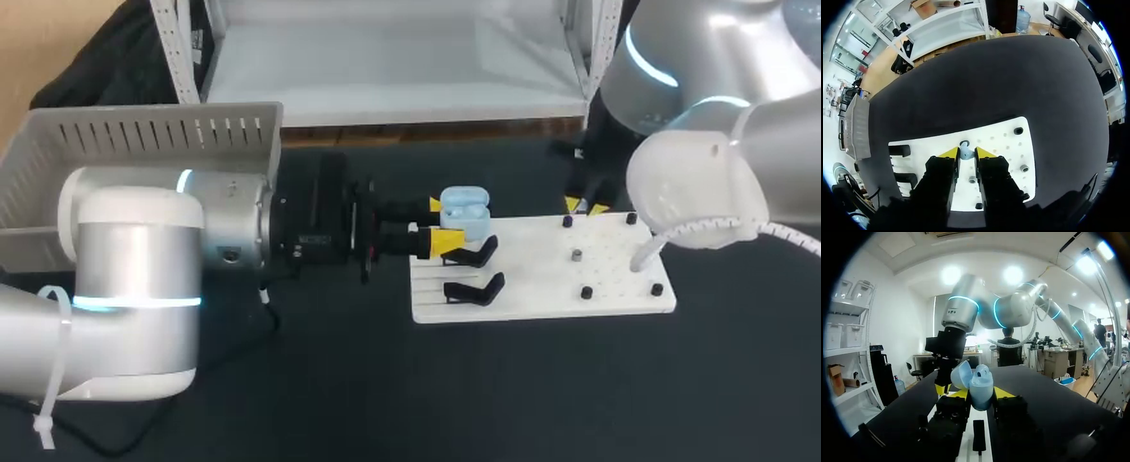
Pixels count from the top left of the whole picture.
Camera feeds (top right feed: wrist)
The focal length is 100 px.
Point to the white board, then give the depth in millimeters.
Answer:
[1007, 139], 139 millimeters

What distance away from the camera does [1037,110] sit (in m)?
0.143

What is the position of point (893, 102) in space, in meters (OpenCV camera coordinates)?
(-0.203, -0.026, 0.210)

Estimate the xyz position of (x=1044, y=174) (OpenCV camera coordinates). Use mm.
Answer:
(129, 109, 116)

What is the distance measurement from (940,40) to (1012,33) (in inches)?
40.92

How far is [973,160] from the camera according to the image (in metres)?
0.142

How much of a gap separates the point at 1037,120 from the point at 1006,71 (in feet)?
0.338

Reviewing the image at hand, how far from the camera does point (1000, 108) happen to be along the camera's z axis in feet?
0.514

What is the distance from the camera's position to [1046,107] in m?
0.141

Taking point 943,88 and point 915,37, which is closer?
point 943,88

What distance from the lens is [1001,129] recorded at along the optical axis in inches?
5.67

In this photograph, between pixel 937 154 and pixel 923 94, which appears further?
pixel 923 94

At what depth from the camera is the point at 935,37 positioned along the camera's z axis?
111.4 centimetres

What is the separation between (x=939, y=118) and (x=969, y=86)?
7.9cm

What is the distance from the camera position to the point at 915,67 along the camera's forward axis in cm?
22.0

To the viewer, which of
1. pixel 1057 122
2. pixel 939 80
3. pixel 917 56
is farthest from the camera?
pixel 917 56

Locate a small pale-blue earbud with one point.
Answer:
[965, 151]

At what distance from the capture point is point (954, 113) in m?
0.169

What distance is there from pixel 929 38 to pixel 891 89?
1456mm
